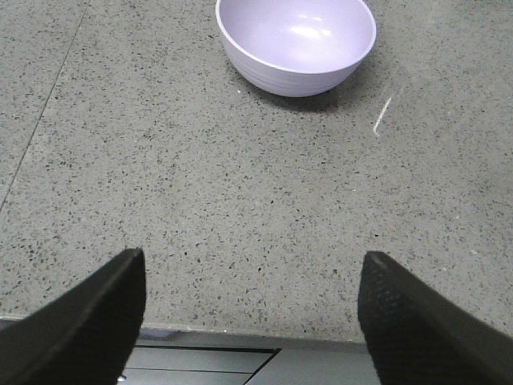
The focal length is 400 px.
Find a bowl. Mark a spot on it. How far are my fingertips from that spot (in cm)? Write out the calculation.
Where the fingertips would meet: pixel (255, 278), depth ≈ 12.0 cm
Bowl: pixel (294, 47), depth ≈ 38.2 cm
Ahead = object depth − fingertip depth = 38.2 − 12.0 = 26.2 cm
Right of the fingertips ≈ 3.8 cm
Down from the fingertips ≈ -15.7 cm
Distance = √(ahead² + right² + down²) = √(26.2² + 3.8² + (-15.7)²) = 30.8 cm
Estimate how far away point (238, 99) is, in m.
0.354
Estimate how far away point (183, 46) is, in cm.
38.4
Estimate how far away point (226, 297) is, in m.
0.262
